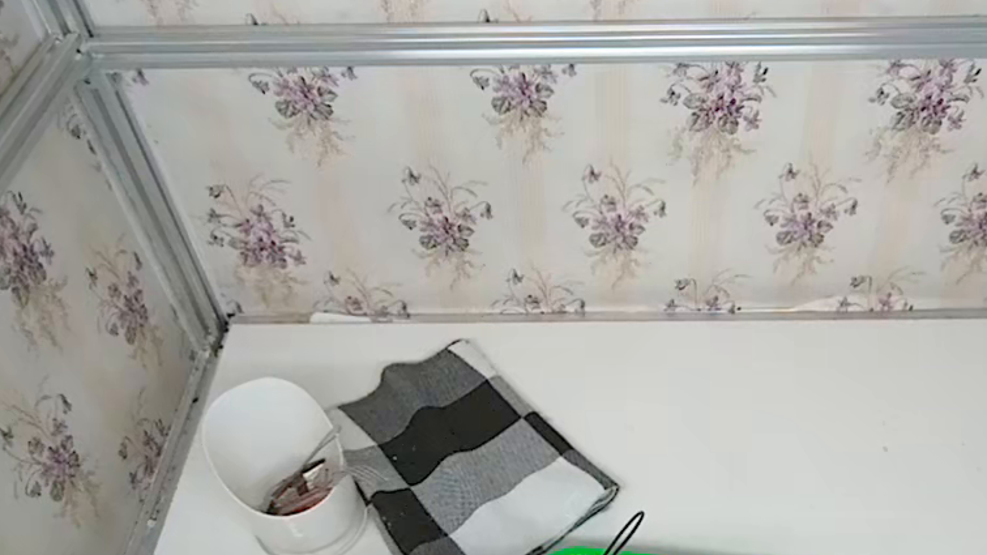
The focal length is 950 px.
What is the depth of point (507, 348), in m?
1.20
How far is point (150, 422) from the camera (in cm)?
113.7
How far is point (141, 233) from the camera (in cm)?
111.7
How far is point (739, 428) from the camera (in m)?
1.12
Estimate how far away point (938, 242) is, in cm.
120.6
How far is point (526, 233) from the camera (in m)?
1.18
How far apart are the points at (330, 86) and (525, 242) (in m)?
0.29
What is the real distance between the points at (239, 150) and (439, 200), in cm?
22.7
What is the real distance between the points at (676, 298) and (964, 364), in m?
0.38
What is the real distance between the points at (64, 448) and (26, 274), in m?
0.18
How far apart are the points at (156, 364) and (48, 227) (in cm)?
25.0
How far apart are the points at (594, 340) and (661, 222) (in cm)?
17.1
